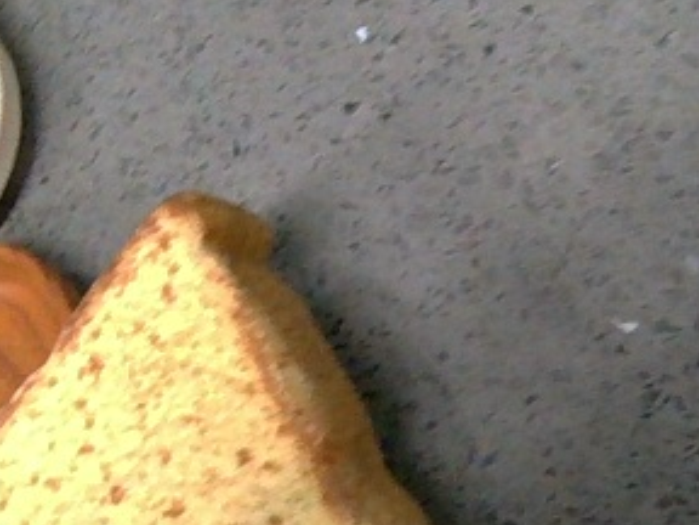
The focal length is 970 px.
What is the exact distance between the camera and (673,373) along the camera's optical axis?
0.16 metres

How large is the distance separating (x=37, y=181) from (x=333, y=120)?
0.257 feet

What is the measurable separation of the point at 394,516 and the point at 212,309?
0.143 ft

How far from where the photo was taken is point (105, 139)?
23.3 centimetres

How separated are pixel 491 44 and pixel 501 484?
0.09 m

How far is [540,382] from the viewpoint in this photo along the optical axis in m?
0.17

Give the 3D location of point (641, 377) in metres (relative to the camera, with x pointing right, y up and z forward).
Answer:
(0.051, -0.020, 0.163)

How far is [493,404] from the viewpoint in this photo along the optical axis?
17.4cm

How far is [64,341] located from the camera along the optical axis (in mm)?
173

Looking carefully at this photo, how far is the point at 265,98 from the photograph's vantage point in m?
0.22

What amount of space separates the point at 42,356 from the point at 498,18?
12.1 centimetres

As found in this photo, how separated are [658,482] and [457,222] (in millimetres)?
63

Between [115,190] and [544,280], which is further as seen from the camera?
[115,190]

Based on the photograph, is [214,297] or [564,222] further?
[564,222]

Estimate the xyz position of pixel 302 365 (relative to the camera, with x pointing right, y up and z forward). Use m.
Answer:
(-0.007, -0.016, 0.150)

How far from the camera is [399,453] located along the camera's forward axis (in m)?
0.18

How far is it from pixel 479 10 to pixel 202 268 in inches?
3.20

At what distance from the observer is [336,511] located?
0.14 metres

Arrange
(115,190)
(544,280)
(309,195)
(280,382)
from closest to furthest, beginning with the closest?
(280,382) < (544,280) < (309,195) < (115,190)

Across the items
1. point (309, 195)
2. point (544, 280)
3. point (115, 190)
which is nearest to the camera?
point (544, 280)

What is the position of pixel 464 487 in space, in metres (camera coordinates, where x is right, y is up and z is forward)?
(0.021, -0.041, 0.172)

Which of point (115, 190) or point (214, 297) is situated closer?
point (214, 297)

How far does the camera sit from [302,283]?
0.20m
